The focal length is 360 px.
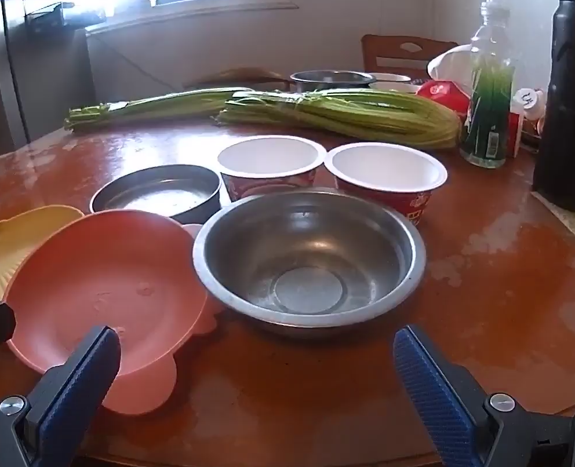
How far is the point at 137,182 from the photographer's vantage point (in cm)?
38.8

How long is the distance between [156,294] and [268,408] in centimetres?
11.2

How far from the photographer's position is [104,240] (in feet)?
0.82

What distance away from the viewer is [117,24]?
3.981 ft

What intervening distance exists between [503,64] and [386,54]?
3.195ft

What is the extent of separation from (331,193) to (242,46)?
131.9 centimetres

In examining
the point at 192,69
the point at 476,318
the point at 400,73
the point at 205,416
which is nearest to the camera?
the point at 205,416

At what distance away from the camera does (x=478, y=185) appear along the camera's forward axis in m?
0.38

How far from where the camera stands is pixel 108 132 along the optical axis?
625 millimetres

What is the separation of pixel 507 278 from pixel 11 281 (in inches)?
14.32

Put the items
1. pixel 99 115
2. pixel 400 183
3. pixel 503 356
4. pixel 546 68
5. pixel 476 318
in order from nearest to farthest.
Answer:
pixel 503 356
pixel 476 318
pixel 400 183
pixel 99 115
pixel 546 68

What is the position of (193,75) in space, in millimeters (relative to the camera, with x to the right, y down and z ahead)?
(-390, -677, 1383)

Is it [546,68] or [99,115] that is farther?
[546,68]

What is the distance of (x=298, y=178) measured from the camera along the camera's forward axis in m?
0.29

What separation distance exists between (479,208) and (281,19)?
1.30m

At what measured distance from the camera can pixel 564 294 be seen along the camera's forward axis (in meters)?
0.23

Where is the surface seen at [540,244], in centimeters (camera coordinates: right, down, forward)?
(24.6, 1.2, 28.3)

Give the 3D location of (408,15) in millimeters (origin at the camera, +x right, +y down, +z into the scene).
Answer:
(553, -950, 1298)

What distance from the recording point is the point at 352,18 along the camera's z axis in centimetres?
130.3

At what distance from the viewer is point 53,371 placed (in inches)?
2.93

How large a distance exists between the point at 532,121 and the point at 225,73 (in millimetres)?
1185

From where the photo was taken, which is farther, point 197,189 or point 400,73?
point 400,73

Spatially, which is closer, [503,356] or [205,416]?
[205,416]
